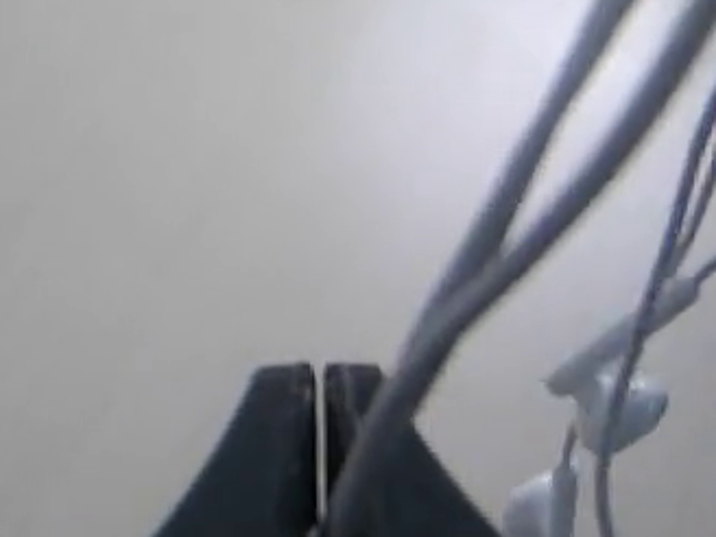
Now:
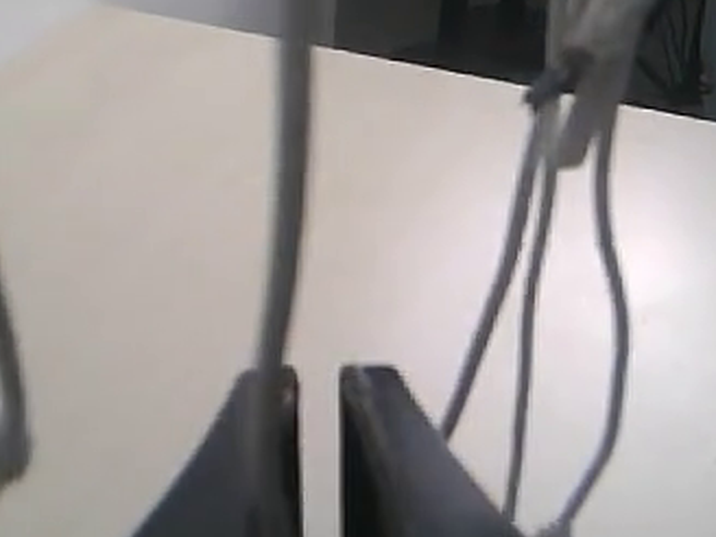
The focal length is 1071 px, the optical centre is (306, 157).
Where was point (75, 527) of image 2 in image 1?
[37, 210]
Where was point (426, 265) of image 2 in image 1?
out of view
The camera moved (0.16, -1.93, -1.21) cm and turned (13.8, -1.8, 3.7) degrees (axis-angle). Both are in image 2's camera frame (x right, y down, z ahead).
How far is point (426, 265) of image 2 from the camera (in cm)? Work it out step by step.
Match in image 1: out of view, so can't triangulate
Estimated depth ≈ 70.5 cm
